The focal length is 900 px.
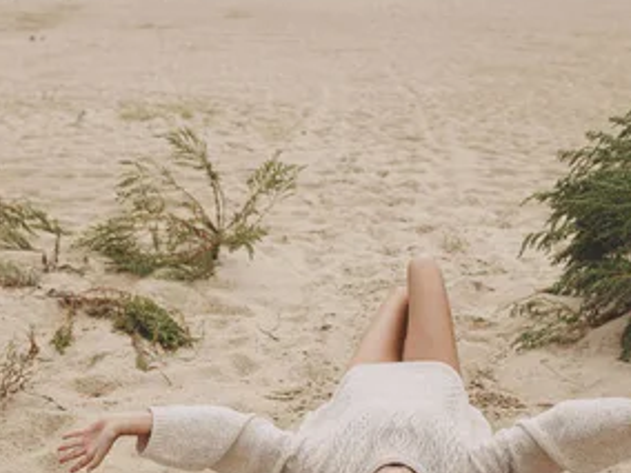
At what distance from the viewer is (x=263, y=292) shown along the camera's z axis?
4722 millimetres

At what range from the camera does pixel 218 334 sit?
4222mm

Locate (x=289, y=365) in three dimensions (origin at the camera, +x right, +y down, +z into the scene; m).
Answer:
(-0.10, 0.55, 3.97)

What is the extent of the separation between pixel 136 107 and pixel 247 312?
17.4ft

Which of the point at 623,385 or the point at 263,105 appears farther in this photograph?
the point at 263,105

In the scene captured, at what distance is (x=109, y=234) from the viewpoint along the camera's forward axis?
493 centimetres

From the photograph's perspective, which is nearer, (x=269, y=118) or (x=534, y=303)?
(x=534, y=303)

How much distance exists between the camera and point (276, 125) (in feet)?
28.7

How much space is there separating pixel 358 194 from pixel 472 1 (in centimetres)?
1692

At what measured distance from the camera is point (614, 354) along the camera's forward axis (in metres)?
3.86

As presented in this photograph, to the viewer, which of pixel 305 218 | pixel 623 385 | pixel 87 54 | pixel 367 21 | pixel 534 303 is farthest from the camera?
pixel 367 21

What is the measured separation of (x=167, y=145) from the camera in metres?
7.82

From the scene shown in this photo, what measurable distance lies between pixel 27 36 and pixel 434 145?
9.67 metres

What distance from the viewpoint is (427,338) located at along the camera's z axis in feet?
11.5

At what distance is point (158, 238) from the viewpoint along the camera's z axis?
5.19 meters

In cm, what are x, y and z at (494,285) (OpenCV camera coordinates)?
(97, 26, 487)

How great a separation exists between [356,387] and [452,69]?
30.9 feet

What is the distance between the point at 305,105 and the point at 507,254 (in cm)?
490

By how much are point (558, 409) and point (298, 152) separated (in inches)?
206

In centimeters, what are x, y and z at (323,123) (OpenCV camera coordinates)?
(8, -112, 887)

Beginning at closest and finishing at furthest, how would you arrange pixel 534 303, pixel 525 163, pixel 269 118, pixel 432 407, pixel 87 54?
pixel 432 407 → pixel 534 303 → pixel 525 163 → pixel 269 118 → pixel 87 54

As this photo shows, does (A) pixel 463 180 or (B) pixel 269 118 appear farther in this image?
(B) pixel 269 118

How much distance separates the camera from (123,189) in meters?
6.27
